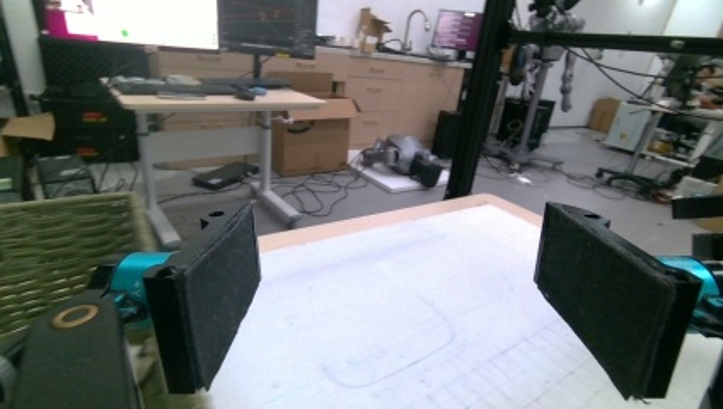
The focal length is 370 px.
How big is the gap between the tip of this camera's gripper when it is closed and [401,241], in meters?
0.429

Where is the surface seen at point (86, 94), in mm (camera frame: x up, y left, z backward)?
(655, 1657, -2210)

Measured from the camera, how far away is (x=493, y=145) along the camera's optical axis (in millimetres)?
3908

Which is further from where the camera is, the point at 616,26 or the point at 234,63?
the point at 616,26

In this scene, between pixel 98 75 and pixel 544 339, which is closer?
pixel 544 339

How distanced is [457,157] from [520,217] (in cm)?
91.1

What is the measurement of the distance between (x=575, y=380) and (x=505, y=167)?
333.3 centimetres

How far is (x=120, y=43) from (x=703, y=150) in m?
4.400

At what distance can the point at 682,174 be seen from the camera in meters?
3.094

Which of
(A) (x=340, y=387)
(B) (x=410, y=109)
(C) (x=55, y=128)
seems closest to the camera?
(A) (x=340, y=387)

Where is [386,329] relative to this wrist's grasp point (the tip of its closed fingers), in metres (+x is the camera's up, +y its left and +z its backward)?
(-0.119, -0.015, -0.253)

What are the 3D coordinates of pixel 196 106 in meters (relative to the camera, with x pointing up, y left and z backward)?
(0.349, 0.591, -1.329)

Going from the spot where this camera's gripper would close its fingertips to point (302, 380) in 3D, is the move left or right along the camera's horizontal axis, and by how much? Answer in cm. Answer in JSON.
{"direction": "left", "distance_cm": 5.8}

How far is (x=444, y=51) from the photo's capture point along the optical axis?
13.088ft

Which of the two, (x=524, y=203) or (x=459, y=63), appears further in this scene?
(x=459, y=63)

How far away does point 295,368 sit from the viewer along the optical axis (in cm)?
31.0

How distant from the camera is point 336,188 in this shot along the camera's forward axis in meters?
2.455

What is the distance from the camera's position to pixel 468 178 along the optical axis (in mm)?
1575

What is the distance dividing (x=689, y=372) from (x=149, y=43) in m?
1.774

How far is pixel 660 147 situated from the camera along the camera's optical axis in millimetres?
4323

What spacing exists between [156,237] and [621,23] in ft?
17.733

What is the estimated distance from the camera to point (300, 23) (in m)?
1.797

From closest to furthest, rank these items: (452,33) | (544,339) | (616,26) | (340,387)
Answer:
(340,387) → (544,339) → (452,33) → (616,26)

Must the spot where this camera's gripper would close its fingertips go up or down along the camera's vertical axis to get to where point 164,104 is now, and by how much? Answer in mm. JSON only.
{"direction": "up", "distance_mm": 344}

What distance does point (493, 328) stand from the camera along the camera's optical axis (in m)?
0.384

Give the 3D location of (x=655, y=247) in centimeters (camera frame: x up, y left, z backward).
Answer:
(-26.6, -174.0, -215.9)

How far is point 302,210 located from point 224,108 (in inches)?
32.21
